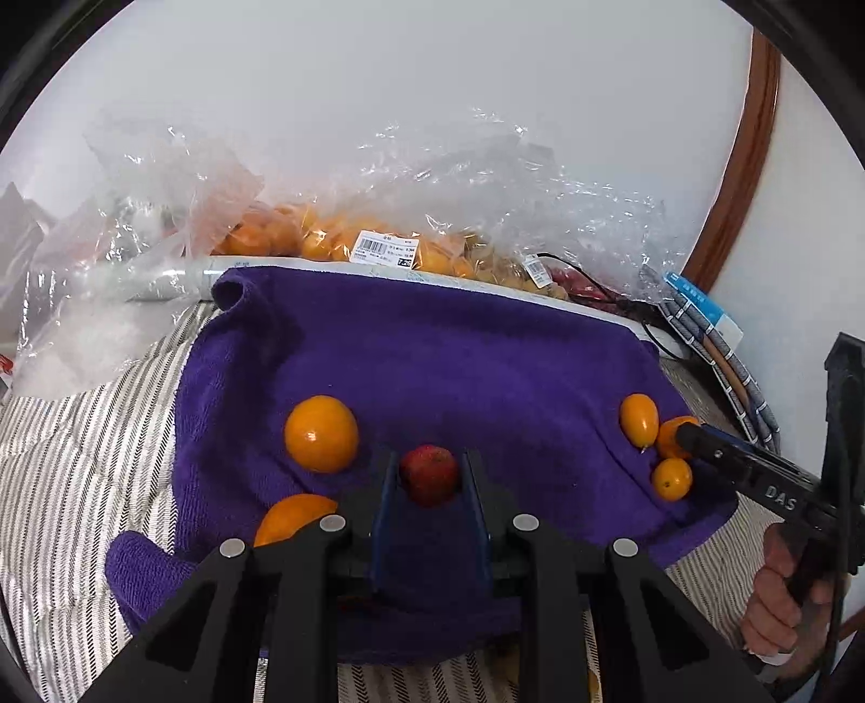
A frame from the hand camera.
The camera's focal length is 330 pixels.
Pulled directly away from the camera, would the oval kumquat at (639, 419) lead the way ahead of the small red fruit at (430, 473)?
Yes.

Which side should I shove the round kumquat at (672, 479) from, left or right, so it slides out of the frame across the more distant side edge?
Right.

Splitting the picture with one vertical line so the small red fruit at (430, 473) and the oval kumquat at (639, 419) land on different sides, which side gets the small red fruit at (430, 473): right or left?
Left.

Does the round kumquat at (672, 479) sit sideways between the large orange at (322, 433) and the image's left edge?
No.

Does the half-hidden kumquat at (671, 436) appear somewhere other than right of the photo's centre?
No.

